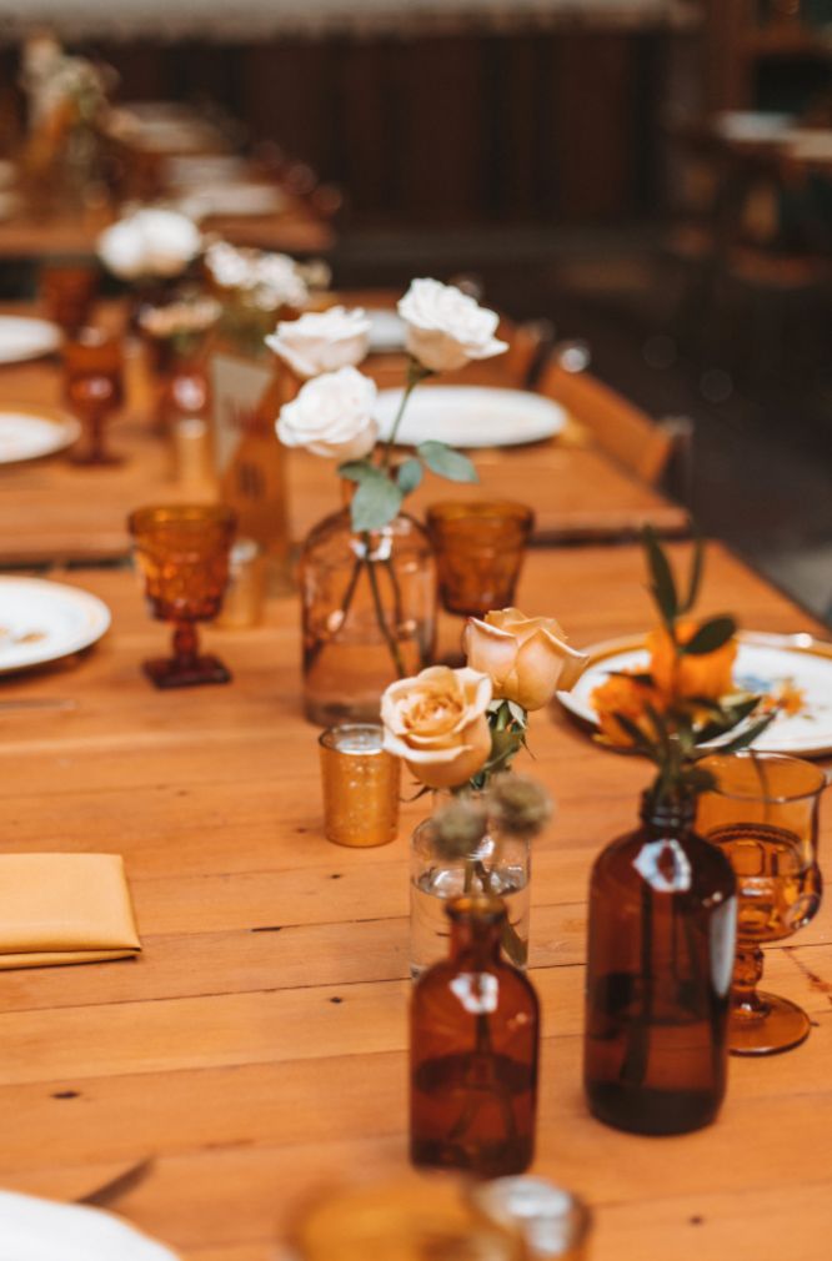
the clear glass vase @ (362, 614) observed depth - 6.4ft
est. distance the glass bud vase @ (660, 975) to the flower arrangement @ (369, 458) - 1.8ft
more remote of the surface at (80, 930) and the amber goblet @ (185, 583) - the amber goblet @ (185, 583)
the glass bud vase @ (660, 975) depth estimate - 4.5ft
